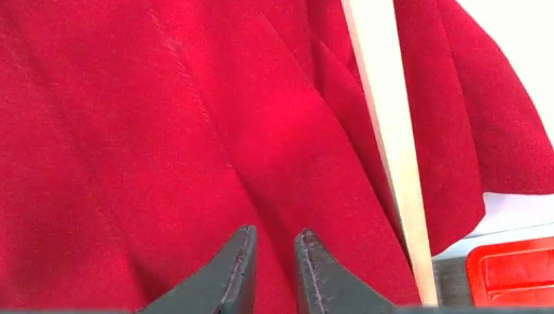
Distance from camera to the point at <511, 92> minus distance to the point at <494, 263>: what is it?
-4.2 inches.
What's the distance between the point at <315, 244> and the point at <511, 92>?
10.8 inches.
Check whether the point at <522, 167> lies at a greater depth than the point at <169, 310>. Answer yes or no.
Yes.
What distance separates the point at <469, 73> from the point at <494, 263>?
8.3 inches.
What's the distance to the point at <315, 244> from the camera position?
4.9 inches.
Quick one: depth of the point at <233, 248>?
4.8 inches.
